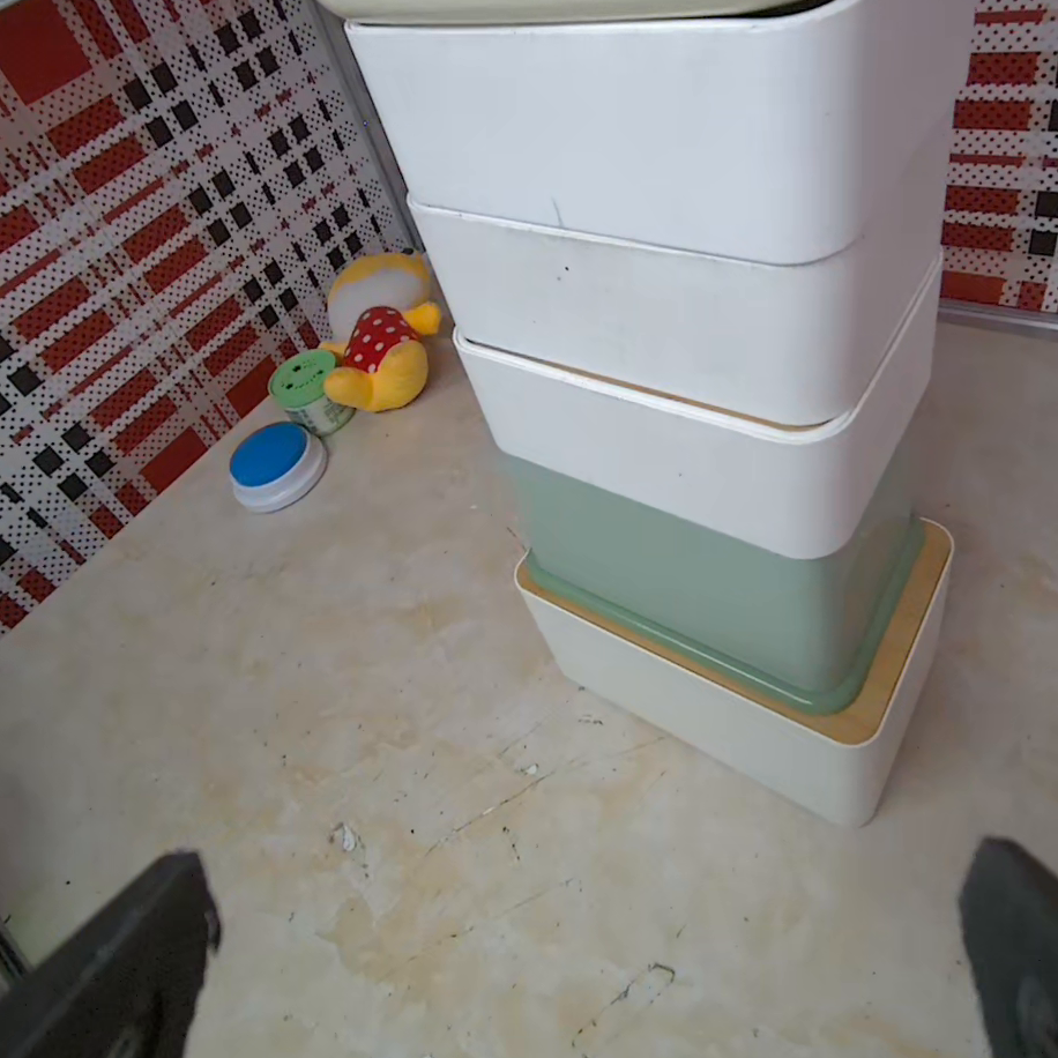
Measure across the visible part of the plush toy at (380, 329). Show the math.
Physical size: about 15.5 cm
Opposite edges: (370, 410), (391, 254)
Size in pixels = sqrt((391 - 370)^2 + (410 - 254)^2) = 157 px
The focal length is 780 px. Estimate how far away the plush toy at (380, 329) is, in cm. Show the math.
Depth = focal length * physical size / size in pixels = 780 * 15.5 / 157 = 77.0 cm
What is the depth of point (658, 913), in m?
0.407
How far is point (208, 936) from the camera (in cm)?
10.0
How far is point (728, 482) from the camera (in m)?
0.284
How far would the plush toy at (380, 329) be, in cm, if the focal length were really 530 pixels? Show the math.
Depth = focal length * physical size / size in pixels = 530 * 15.5 / 157 = 52.3 cm
